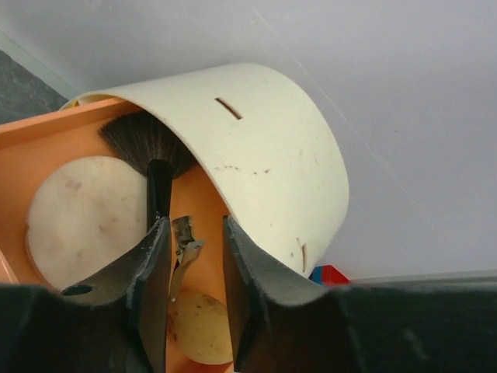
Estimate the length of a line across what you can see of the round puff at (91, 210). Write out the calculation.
Physical size ≈ 7.9 cm
Edges: (29, 250), (144, 177)
Apparent size = √((144 - 29)² + (250 - 177)²) = 136 px
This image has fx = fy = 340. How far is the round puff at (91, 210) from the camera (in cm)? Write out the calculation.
Distance = focal length · physical size / apparent size = 340 · 7.9 / 136 = 19.8 cm
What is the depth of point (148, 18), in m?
0.329
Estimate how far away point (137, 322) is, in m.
0.064
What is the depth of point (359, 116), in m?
0.350
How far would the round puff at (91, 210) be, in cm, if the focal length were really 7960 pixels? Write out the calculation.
Distance = focal length · physical size / apparent size = 7960 · 7.9 / 136 = 462.4 cm
